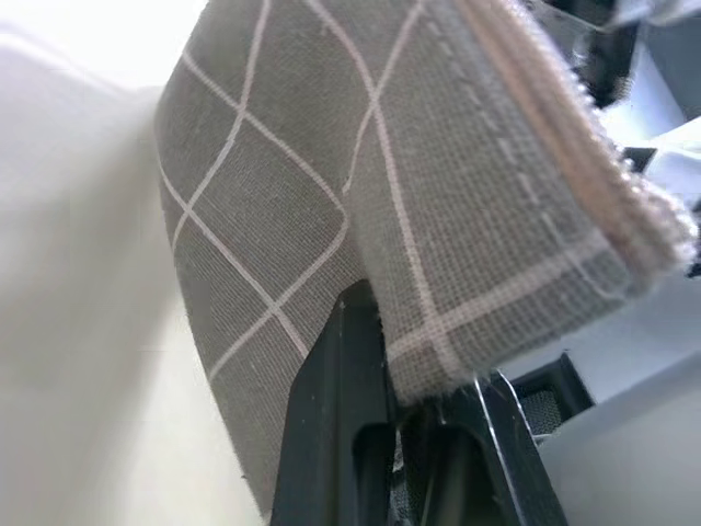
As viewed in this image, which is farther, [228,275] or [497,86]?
[228,275]

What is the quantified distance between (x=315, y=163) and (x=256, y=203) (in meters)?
0.022

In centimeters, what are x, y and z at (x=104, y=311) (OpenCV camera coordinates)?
(-9.4, 1.8, 16.4)

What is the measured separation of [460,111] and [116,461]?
0.158 m

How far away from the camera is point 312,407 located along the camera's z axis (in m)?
0.061

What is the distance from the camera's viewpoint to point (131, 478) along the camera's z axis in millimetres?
150

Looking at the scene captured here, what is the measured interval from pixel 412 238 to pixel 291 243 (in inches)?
1.89

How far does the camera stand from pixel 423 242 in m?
0.063

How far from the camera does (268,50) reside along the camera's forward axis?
0.109 m

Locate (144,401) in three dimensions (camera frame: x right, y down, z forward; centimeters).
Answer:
(-7.9, 5.2, 16.5)

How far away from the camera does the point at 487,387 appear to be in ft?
0.210

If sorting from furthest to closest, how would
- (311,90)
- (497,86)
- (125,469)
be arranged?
(125,469) → (311,90) → (497,86)

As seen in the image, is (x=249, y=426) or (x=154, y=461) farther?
(x=154, y=461)

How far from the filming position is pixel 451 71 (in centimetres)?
6.4

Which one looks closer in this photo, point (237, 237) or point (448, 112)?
point (448, 112)

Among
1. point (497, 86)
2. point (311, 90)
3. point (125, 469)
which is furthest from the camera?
point (125, 469)

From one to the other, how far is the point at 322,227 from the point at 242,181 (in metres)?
0.032

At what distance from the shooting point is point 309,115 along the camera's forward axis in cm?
10.2

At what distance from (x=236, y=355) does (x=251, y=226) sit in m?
0.034

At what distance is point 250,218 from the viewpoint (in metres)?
0.115

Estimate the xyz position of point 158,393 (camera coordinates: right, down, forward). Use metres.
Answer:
(-0.076, 0.051, 0.171)

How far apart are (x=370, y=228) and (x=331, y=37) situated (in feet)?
0.151

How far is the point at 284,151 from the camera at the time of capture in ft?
0.360
